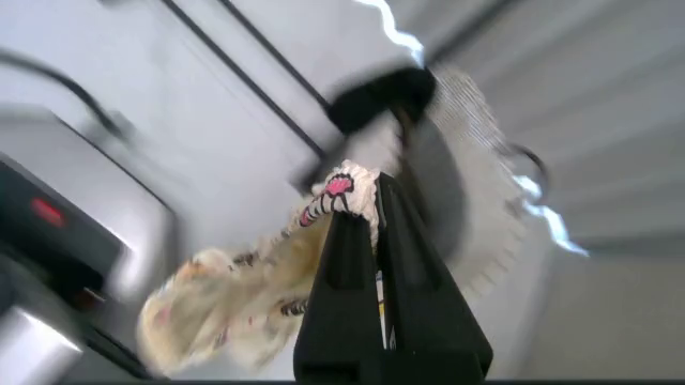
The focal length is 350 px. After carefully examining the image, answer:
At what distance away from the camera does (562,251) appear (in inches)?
58.08

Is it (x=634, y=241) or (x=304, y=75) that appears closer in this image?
(x=304, y=75)

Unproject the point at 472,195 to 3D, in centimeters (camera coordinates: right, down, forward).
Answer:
(33.4, 0.7, 85.4)

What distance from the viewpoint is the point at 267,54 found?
1.084 metres

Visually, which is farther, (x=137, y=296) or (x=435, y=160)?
(x=435, y=160)

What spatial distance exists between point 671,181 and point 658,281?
1.118ft

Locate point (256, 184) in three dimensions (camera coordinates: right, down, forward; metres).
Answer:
(-0.233, -0.022, 0.983)

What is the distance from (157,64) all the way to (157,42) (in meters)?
0.067

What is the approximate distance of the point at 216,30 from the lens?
102.4 cm

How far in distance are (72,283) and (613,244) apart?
5.687ft

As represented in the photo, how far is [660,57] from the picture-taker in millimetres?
940

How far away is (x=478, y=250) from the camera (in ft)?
2.443

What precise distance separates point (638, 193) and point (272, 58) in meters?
1.353

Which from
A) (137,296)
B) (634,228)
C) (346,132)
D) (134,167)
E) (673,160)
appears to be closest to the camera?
(137,296)

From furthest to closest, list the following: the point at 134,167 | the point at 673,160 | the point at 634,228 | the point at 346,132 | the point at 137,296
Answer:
the point at 634,228
the point at 673,160
the point at 134,167
the point at 346,132
the point at 137,296

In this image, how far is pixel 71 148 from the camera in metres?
0.574

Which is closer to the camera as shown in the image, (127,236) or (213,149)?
(127,236)

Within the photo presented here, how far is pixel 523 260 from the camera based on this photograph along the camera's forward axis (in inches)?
57.07

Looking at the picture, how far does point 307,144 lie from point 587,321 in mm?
1158

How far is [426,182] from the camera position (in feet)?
3.254

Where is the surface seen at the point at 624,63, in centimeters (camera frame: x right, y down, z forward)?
(84.4, -37.9, 99.7)

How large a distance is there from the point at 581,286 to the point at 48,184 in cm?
163.6

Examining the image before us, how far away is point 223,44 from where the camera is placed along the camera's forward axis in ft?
3.362
